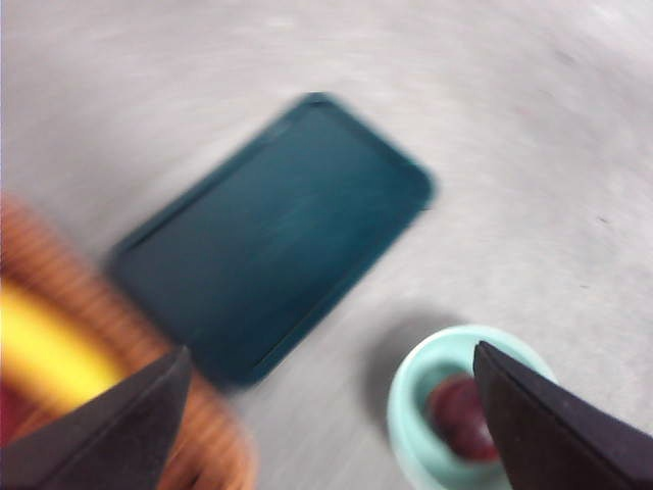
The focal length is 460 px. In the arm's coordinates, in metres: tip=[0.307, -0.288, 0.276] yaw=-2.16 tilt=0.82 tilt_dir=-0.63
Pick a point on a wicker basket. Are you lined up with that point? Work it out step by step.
Wicker basket: pixel (211, 454)
Spot straight below the gripper: (323, 433)
Error right in the image ≈ -0.073 m
Error up in the image ≈ -0.015 m
Image right, in the arm's axes = (cos(yaw), sin(yaw)) = (cos(-2.16), sin(-2.16)) = (-0.556, -0.831)
Image up, in the arm's axes = (-sin(yaw), cos(yaw)) = (0.831, -0.556)
Move = error right * image right + error up * image up = -0.073 * (-0.556, -0.831) + (-0.015) * (0.831, -0.556) = (0.028, 0.069) m
New position = tip + move = (0.307, -0.288) + (0.028, 0.069) = (0.335, -0.219) m
Distance to move = sqrt(0.028^2 + 0.069^2) = 0.074 m
Lined up (within 0.02 m)? 0.074 >= 0.02, so no
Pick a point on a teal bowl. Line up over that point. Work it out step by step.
Teal bowl: pixel (445, 352)
Spot straight below the gripper: (323, 433)
Error right in the image ≈ 0.099 m
Error up in the image ≈ 0.061 m
Image right, in the arm's axes = (cos(yaw), sin(yaw)) = (cos(-2.16), sin(-2.16)) = (-0.556, -0.831)
Image up, in the arm's axes = (-sin(yaw), cos(yaw)) = (0.831, -0.556)
Move = error right * image right + error up * image up = 0.099 * (-0.556, -0.831) + 0.061 * (0.831, -0.556) = (-0.004, -0.116) m
New position = tip + move = (0.307, -0.288) + (-0.004, -0.116) = (0.303, -0.404) m
Distance to move = sqrt((-0.004)^2 + (-0.116)^2) = 0.116 m
Already lined up (within 0.02 m)? 0.116 >= 0.02, so no
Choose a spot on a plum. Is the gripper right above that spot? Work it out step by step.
Plum: pixel (454, 410)
Spot straight below the gripper: (323, 433)
Error right in the image ≈ 0.087 m
Error up in the image ≈ 0.011 m
Image right, in the arm's axes = (cos(yaw), sin(yaw)) = (cos(-2.16), sin(-2.16)) = (-0.556, -0.831)
Image up, in the arm's axes = (-sin(yaw), cos(yaw)) = (0.831, -0.556)
Move = error right * image right + error up * image up = 0.087 * (-0.556, -0.831) + 0.011 * (0.831, -0.556) = (-0.039, -0.078) m
New position = tip + move = (0.307, -0.288) + (-0.039, -0.078) = (0.268, -0.366) m
Distance to move = sqrt((-0.039)^2 + (-0.078)^2) = 0.087 m
Lined up (within 0.02 m)? 0.087 >= 0.02, so no
